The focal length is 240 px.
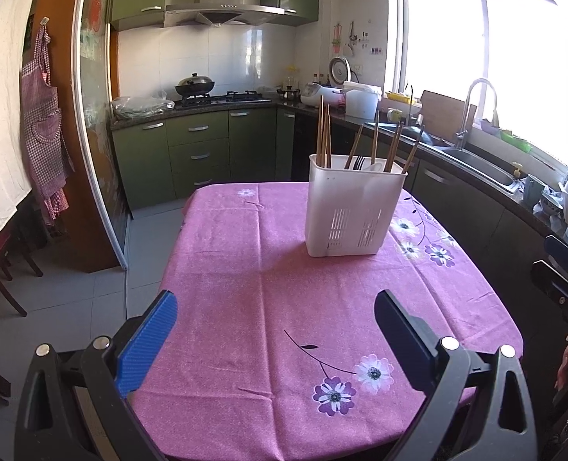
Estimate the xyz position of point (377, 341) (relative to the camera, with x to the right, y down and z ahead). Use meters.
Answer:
(0.121, 0.143, 0.269)

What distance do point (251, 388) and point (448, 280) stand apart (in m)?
0.367

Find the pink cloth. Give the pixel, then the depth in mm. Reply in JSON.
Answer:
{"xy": [262, 283], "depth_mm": 347}

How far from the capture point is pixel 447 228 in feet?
2.562

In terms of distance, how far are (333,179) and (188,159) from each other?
1.620 m

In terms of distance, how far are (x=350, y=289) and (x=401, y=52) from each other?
6.025 ft

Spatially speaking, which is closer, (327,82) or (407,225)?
(407,225)

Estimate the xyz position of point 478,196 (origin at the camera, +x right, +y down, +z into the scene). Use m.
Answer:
(0.674, -0.113, 0.624)

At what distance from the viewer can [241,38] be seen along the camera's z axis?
5.579 ft

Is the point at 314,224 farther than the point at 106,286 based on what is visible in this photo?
No

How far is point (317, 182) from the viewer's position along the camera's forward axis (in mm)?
318

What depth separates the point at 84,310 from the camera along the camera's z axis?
0.943m

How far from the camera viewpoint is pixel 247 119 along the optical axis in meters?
1.690

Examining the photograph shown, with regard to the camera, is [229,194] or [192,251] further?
[229,194]

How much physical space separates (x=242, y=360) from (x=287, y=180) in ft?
5.803

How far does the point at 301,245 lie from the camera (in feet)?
1.386

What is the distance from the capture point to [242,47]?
1.755 metres

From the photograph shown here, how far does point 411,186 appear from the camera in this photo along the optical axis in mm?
902
